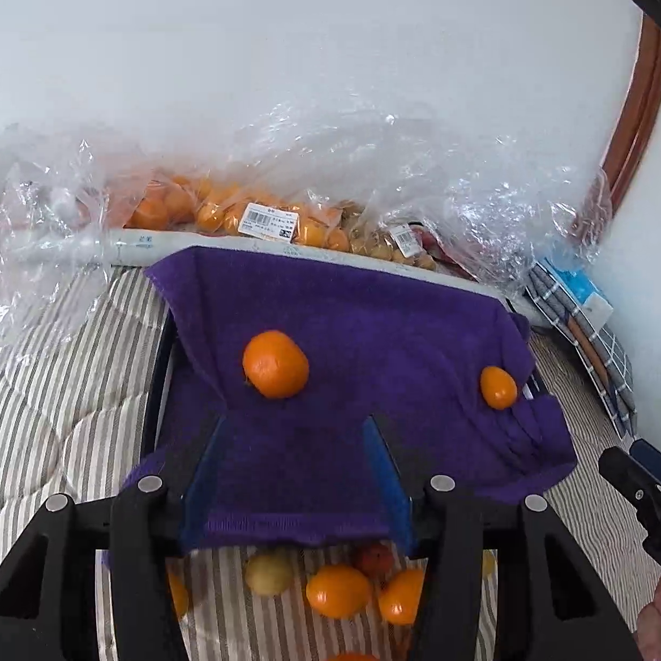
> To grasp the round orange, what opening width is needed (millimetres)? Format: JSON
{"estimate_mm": 43}
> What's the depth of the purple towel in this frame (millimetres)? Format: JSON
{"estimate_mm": 284}
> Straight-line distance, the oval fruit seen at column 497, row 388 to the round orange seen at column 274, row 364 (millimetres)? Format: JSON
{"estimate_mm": 193}
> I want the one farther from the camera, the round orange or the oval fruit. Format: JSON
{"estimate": "oval fruit"}
